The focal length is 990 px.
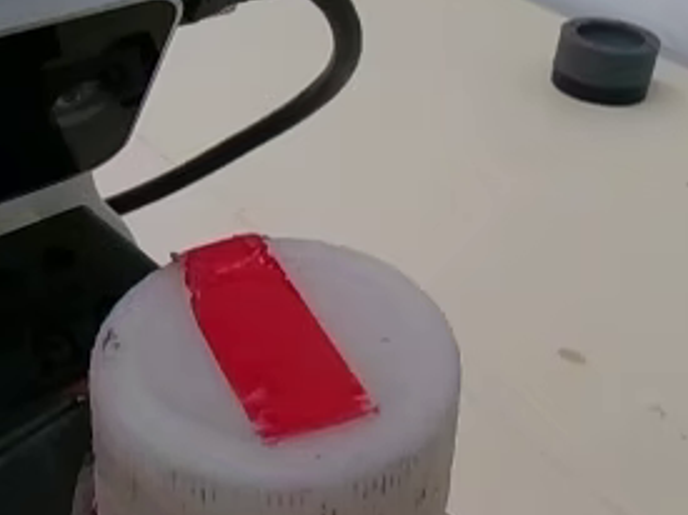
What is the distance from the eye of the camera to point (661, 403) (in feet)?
1.325

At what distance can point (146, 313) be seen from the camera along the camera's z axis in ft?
0.364

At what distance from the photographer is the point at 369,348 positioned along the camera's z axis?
0.108 m

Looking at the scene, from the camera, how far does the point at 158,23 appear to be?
133 millimetres

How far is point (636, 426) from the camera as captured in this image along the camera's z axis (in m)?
0.390

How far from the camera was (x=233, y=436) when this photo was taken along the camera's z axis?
9.8 cm

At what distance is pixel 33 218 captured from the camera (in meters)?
0.173

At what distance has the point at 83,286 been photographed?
0.552 ft

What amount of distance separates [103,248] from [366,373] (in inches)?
3.32

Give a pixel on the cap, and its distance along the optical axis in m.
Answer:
(273, 423), 0.099 m

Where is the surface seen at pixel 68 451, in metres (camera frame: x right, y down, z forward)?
(-0.025, 0.018, 0.089)

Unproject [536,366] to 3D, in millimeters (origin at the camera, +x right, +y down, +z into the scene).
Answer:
(81, 47, 416)
